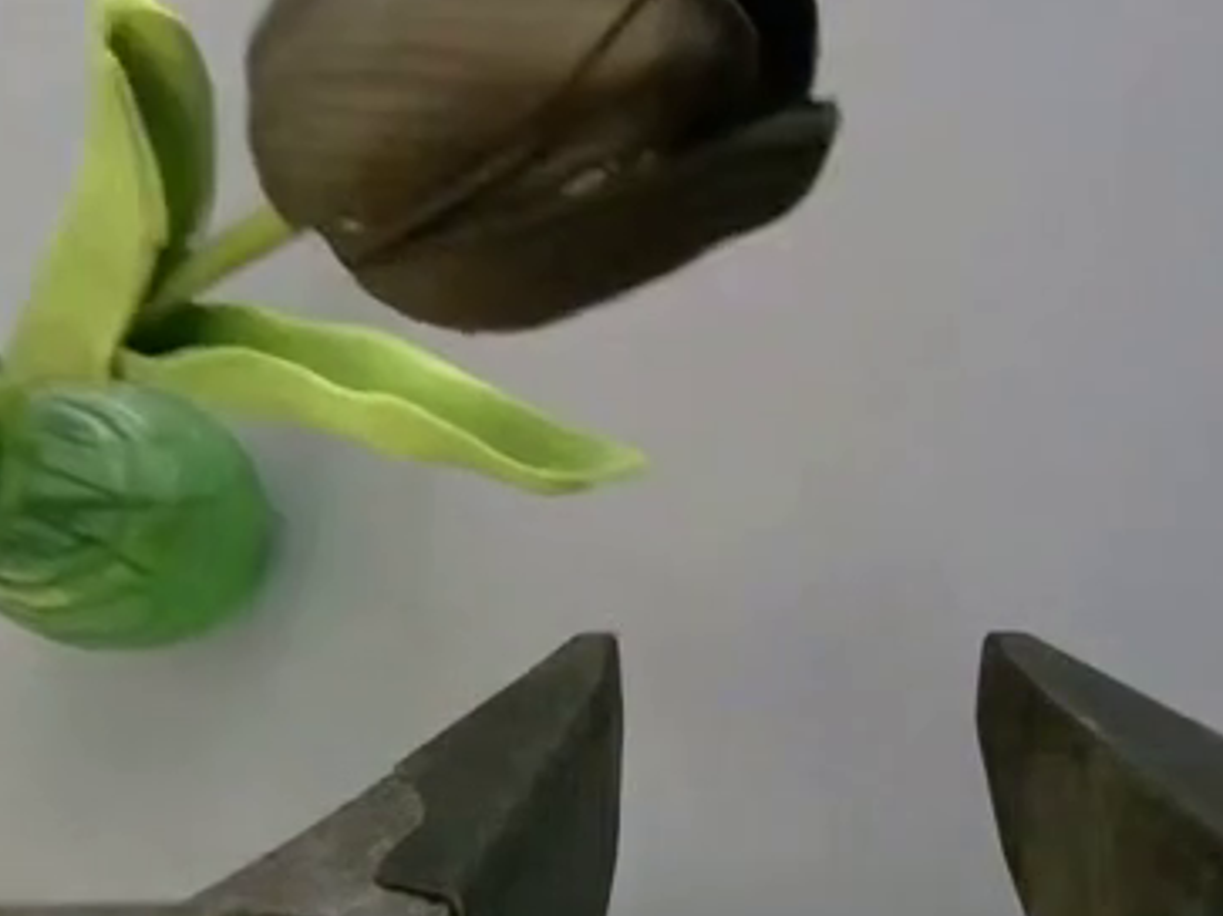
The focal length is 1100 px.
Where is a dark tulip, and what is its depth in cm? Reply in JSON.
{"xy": [537, 116], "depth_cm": 7.3}
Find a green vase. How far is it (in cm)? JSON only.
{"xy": [102, 543], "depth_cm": 26.9}
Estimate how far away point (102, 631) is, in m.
0.288
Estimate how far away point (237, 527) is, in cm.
31.7
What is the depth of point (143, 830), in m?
0.321
